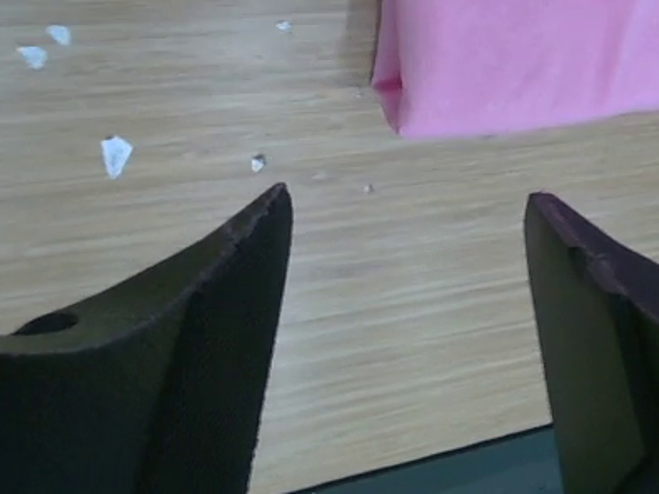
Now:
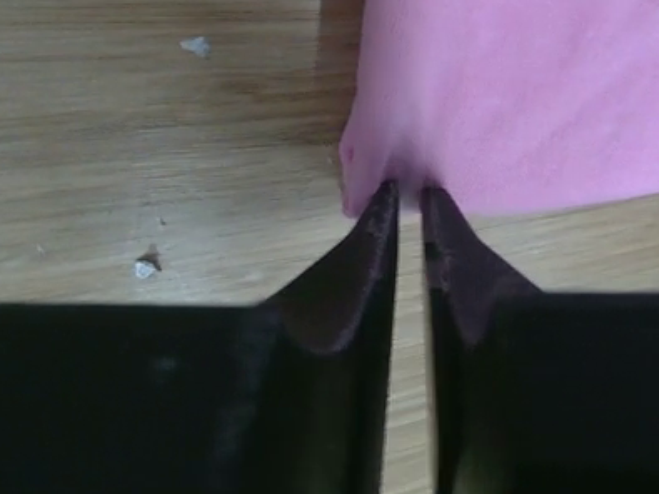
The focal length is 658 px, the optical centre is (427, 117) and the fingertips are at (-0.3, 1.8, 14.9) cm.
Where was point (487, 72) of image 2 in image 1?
[472, 35]
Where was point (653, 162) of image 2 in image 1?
[590, 96]
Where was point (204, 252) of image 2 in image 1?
[291, 156]
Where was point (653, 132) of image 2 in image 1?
[586, 74]
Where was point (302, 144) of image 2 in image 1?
[346, 86]
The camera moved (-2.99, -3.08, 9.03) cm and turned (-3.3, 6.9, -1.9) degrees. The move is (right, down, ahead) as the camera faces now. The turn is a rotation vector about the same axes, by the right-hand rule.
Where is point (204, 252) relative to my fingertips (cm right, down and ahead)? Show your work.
Same point in image 1: (291, 156)
Lens distortion: small
With the camera's turn undone = (291, 156) rotated by (3.3, -6.9, 1.9) degrees = (205, 113)
Parallax in y = 113 - 252 = -139 px
Pixels from centre = 113 - 117 = -4 px
Depth = (focal length · move down - pixels from centre · move ahead) / parallax = (658 · (-3.08) - (-4) · 9.03) / (-139) = (-2026.64 - (-36.12)) / (-139) = -1990.52 / (-139) = 14.3 cm
Right of the camera = (x - centre x) · depth / focal length = (204 - 427) · 14.3 / 658 = -4.8 cm
Down from the camera = (y - centre y) · depth / focal length = (252 - 117) · 14.3 / 658 = 2.9 cm
From the fingertips = (right, down, depth) - fingertips = (-4.8, 2.9, 14.3) - (-0.3, 1.8, 14.9) = (-4.5, 1.1, -0.6) cm
Between the fingers? maybe
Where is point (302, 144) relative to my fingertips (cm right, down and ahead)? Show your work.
Same point in image 1: (346, 86)
Lens distortion: small
With the camera's turn undone = (346, 86) rotated by (3.3, -6.9, 1.9) degrees = (265, 43)
Parallax in y = 43 - 144 = -101 px
Pixels from centre = 43 - 117 = -74 px
Depth = (focal length · move down - pixels from centre · move ahead) / parallax = (658 · (-3.08) - (-74) · 9.03) / (-101) = (-2026.64 - (-668.22)) / (-101) = -1358.42 / (-101) = 13.4 cm
Right of the camera = (x - centre x) · depth / focal length = (302 - 427) · 13.4 / 658 = -2.5 cm
Down from the camera = (y - centre y) · depth / focal length = (144 - 117) · 13.4 / 658 = 0.5 cm
From the fingertips = (right, down, depth) - fingertips = (-2.5, 0.5, 13.4) - (-0.3, 1.8, 14.9) = (-2.2, -1.3, -1.5) cm
Between the fingers? no
